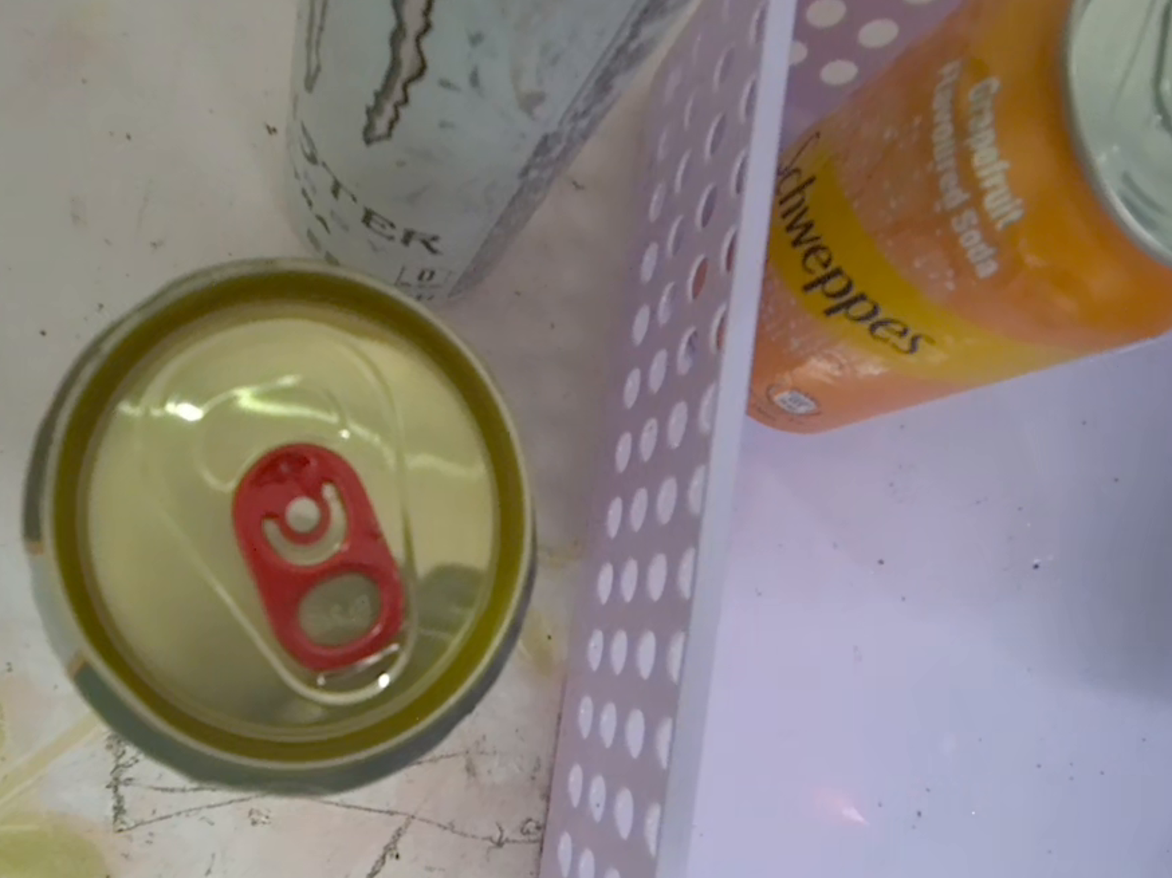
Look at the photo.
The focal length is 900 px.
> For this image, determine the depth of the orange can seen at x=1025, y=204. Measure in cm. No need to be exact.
14 cm
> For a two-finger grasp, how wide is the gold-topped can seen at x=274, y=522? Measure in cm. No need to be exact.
6 cm
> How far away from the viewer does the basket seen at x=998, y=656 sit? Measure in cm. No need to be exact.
27 cm
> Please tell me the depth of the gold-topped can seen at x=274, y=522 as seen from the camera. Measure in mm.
103 mm
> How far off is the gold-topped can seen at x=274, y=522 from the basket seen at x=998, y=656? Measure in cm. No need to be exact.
24 cm
